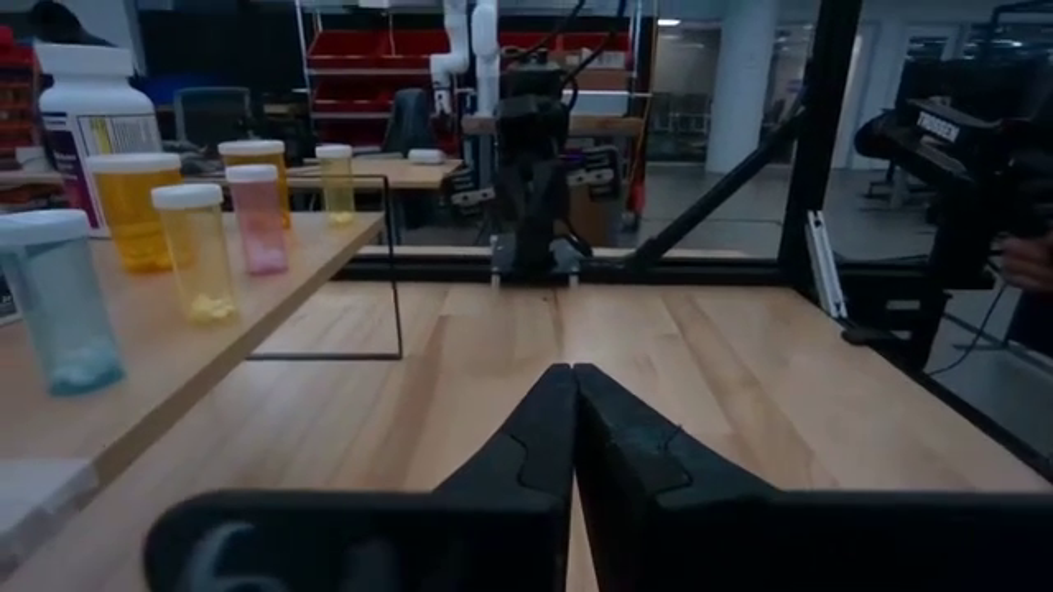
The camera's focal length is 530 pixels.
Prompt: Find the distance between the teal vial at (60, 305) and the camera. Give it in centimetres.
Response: Looks like 18 centimetres.

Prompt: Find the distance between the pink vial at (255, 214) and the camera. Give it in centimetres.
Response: Looks like 31 centimetres.

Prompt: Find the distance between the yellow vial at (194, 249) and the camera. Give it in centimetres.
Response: Looks like 24 centimetres.

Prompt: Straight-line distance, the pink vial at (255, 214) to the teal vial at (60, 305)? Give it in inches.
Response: That's roughly 5 inches.

